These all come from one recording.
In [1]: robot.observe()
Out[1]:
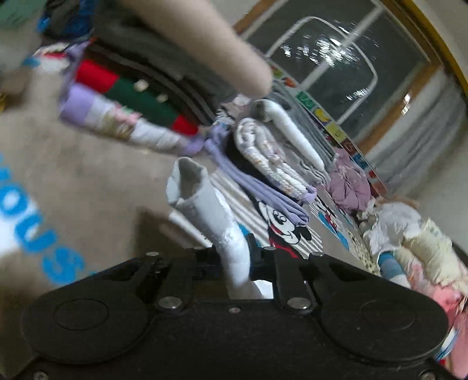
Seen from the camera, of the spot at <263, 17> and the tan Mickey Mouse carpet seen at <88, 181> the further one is the spot at <263, 17>.
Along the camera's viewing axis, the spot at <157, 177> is 0.24m out.
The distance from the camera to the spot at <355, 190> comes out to 1.37m.
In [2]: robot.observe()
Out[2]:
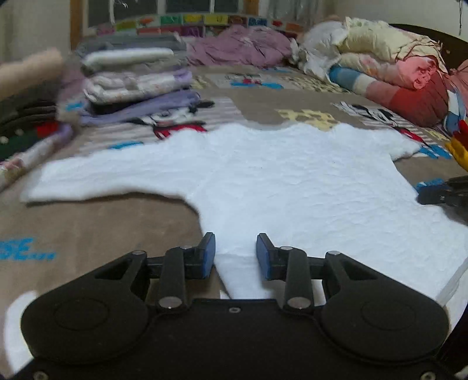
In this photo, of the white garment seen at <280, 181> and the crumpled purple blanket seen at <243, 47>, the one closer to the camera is the white garment.
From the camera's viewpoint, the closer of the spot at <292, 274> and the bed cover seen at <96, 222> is the spot at <292, 274>.
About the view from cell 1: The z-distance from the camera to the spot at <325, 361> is 0.04m.
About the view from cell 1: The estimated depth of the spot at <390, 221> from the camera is 1.04m.
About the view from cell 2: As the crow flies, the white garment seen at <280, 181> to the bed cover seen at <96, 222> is 0.18m.
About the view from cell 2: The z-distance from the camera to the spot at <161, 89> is 0.41m.
